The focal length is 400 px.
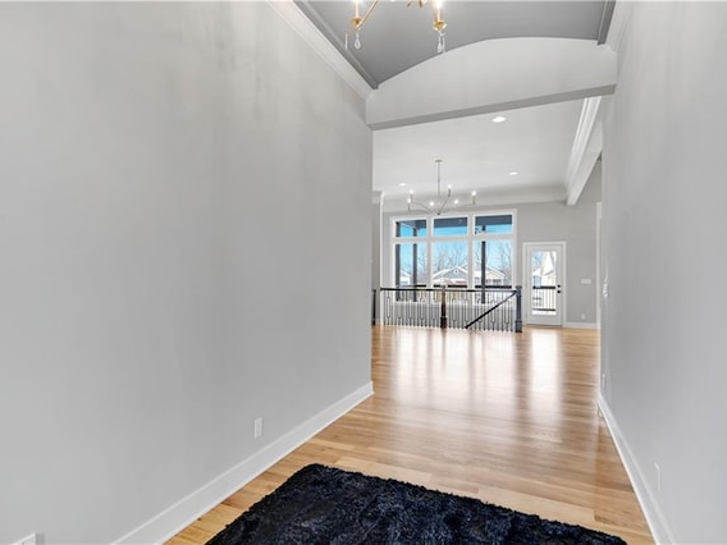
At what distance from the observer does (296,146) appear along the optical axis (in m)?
2.83

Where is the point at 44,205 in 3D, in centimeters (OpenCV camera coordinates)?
(-107, -23, 136)

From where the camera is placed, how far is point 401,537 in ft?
6.00

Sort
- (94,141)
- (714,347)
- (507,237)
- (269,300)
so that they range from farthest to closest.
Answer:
(507,237) → (269,300) → (94,141) → (714,347)

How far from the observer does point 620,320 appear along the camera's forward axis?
2.81 metres

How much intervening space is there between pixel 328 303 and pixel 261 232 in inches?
39.4

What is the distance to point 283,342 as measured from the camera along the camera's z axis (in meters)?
2.68

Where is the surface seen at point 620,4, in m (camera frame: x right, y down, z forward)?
(1.66, -1.74, 2.60)

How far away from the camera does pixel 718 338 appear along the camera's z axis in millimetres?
1243

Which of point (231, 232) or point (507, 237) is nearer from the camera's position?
point (231, 232)

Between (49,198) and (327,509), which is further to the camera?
(327,509)

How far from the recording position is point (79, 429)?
1474mm

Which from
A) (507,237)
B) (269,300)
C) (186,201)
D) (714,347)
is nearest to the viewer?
(714,347)

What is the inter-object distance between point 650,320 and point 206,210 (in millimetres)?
2304

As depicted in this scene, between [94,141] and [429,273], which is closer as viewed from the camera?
[94,141]

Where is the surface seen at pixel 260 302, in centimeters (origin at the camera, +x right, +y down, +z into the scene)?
(-63, 18, 246)

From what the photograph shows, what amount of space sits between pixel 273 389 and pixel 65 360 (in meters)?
1.32

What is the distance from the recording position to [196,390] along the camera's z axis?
6.55 ft

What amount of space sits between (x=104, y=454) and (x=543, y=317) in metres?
9.95

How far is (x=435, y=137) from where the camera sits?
5888 millimetres

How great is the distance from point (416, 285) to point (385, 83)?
26.6ft

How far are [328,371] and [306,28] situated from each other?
2561 mm

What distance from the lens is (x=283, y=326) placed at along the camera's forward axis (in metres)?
2.68
